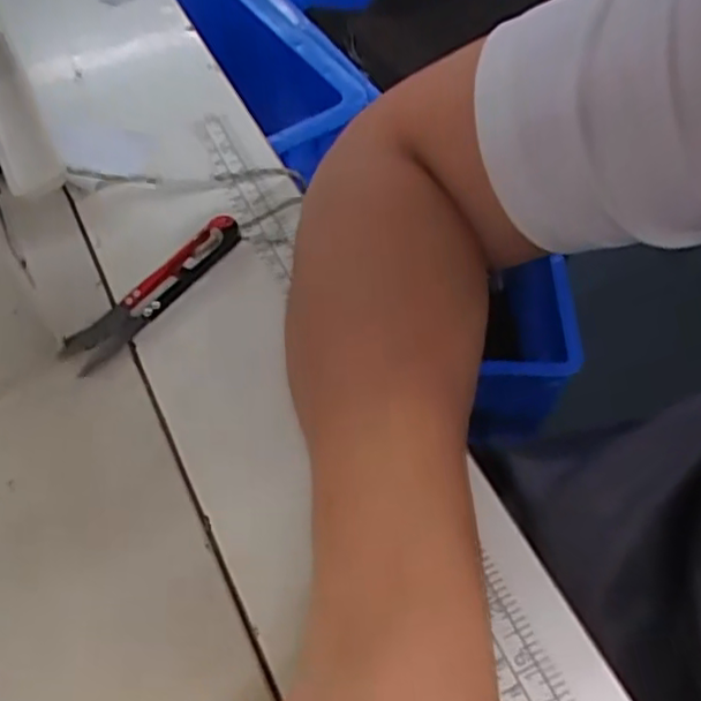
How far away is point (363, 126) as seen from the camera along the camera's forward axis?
0.33 m

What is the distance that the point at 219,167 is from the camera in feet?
1.35

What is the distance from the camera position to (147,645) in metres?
0.28

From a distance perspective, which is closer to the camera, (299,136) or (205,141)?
(205,141)

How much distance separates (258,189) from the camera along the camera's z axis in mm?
397

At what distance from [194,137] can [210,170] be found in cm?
2.0

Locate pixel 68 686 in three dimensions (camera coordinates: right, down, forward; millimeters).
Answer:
(-102, 121, 270)

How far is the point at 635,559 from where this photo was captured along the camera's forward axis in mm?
442

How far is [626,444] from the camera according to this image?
0.52 metres

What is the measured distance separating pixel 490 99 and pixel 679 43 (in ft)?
0.25

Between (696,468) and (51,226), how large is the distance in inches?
15.37

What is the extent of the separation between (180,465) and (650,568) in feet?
0.95

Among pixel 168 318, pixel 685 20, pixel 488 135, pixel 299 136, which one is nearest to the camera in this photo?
pixel 685 20

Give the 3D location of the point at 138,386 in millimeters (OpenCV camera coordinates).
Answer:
(-95, 16, 335)

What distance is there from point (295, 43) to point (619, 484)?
381 mm

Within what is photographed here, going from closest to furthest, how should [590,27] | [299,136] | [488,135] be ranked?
[590,27] < [488,135] < [299,136]

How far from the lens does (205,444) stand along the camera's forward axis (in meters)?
0.32

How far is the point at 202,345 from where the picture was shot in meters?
0.34

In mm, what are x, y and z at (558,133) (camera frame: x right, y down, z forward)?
(81, -84, 291)

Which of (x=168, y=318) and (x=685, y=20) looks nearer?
(x=685, y=20)

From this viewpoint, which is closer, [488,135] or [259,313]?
[488,135]

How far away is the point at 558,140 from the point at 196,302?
177mm

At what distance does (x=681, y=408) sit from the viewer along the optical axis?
529 mm
